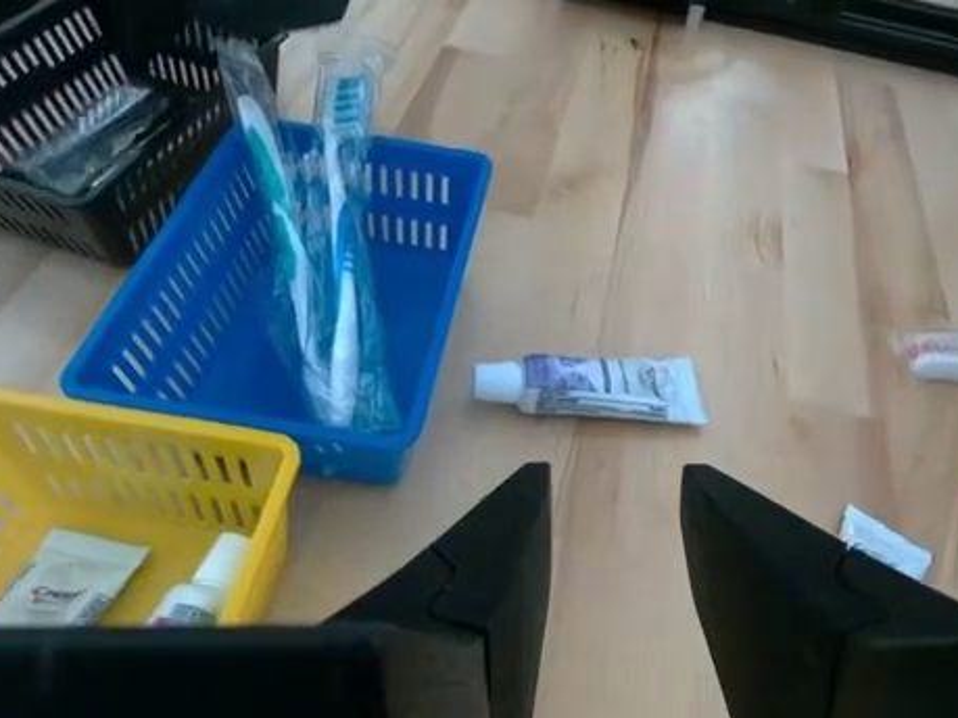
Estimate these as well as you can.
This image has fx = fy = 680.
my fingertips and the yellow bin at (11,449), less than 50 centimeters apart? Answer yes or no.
yes
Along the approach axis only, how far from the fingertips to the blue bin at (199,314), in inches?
about 6.5 inches
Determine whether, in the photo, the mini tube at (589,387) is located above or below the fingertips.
above
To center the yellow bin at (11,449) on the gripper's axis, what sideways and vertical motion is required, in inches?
left 7.2 inches and down 1.4 inches
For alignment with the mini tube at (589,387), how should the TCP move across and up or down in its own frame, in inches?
right 0.1 inches and down 1.7 inches
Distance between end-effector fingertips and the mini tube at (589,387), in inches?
about 6.8 inches
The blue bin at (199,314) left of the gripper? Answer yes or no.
yes
